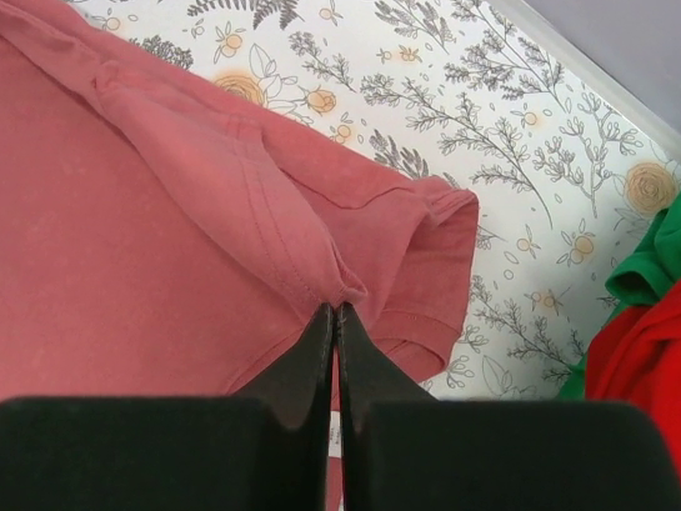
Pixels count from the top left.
Note to self: check how much farther the point at (627, 166) is from the camera than the point at (677, 291). Answer in millimeters. 127 mm
From the camera's point of view, is the point at (336, 180) or the point at (659, 250) farther away? the point at (336, 180)
Calculate the distance from the point at (677, 291) to the point at (336, 180). Answer in millimeters. 184 mm
So how far away from us is the point at (64, 71) in this picture in millimeters? 301 mm
Find the distance between the point at (552, 389) and the camera. Answer in millimeters. 309 mm
please estimate depth for the point at (134, 31)
Answer in millimeters. 326 mm
